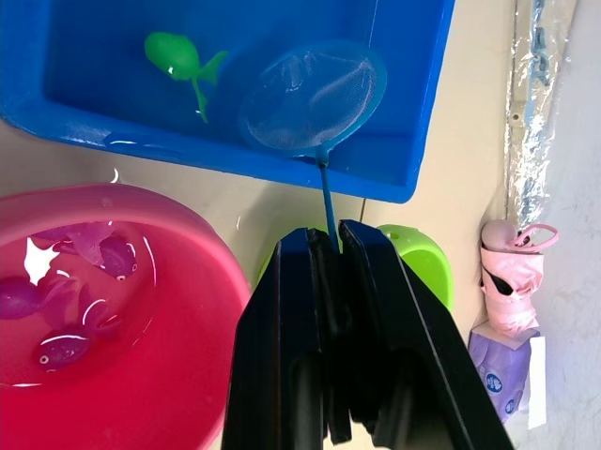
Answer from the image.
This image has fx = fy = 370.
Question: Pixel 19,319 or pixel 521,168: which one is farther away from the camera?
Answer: Of pixel 19,319 and pixel 521,168, the one sitting further away is pixel 521,168.

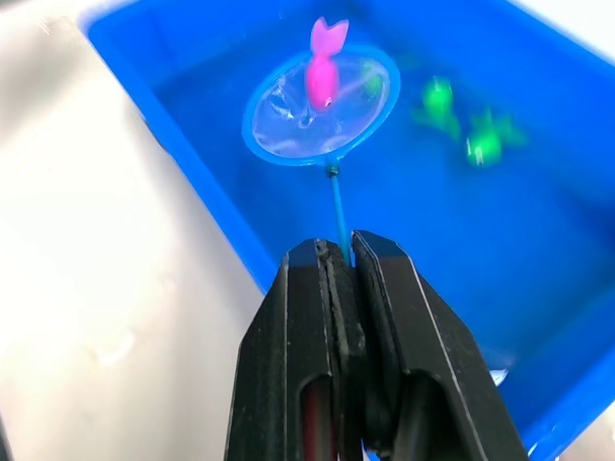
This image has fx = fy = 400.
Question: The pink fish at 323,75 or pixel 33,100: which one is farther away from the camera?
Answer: Of the pink fish at 323,75 and pixel 33,100, the one sitting further away is pixel 33,100.

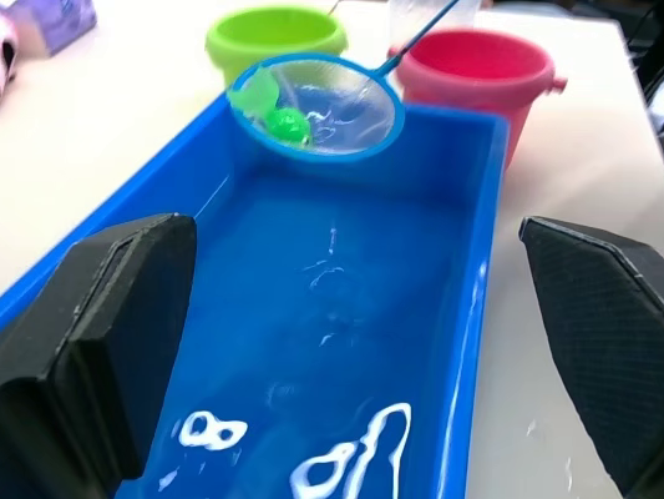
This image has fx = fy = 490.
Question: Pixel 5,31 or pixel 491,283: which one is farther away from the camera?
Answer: Of pixel 5,31 and pixel 491,283, the one sitting further away is pixel 5,31.

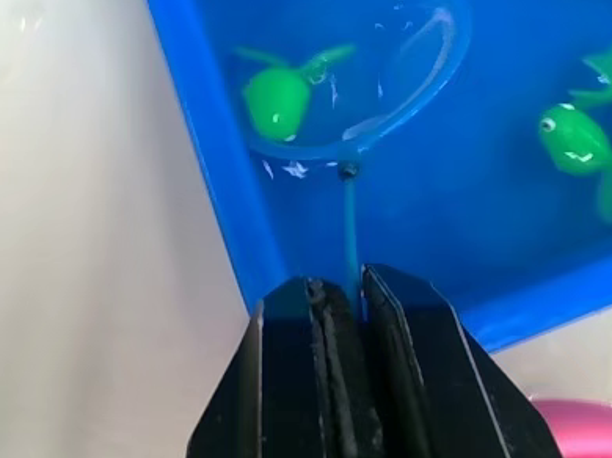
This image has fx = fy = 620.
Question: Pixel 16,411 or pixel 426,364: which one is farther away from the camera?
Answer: Of pixel 16,411 and pixel 426,364, the one sitting further away is pixel 16,411.

